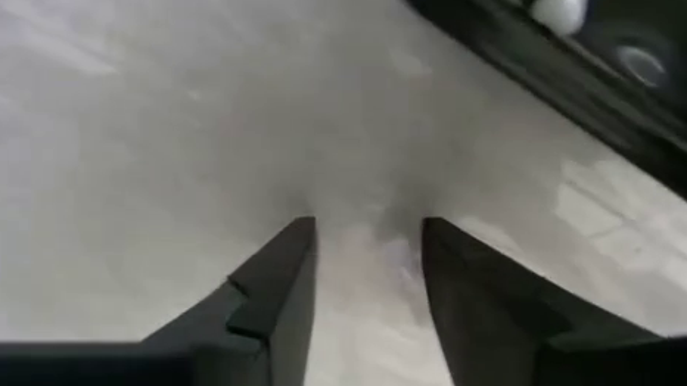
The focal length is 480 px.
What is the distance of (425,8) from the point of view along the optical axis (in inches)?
3.85

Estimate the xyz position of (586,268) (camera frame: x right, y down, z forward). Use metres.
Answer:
(0.061, 0.019, 0.122)

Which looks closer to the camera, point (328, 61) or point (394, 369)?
point (328, 61)

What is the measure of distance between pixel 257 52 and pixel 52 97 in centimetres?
4.5

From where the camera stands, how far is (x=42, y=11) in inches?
3.71

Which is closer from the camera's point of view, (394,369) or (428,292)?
(428,292)

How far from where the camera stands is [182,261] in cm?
11.5

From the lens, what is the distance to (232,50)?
99 millimetres

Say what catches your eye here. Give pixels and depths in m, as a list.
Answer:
- black bin (574,77): 0.102 m

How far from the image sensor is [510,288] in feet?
0.244

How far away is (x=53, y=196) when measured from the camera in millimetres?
108

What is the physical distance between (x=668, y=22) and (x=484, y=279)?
7.0 centimetres

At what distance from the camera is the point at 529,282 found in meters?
0.076

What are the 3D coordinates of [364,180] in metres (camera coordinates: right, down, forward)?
(0.005, -0.003, 0.111)

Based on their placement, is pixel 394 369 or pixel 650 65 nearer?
pixel 650 65

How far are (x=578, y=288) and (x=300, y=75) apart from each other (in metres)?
0.088

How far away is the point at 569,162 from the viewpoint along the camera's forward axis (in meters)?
0.112
